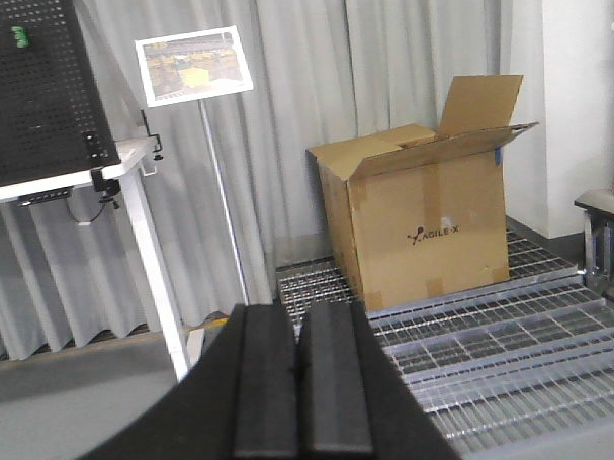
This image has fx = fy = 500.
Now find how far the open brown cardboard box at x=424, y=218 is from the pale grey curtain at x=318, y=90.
77 cm

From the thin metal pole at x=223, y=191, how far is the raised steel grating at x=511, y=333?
97 cm

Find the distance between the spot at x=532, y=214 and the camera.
222 cm

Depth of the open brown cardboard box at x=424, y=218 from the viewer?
153 cm

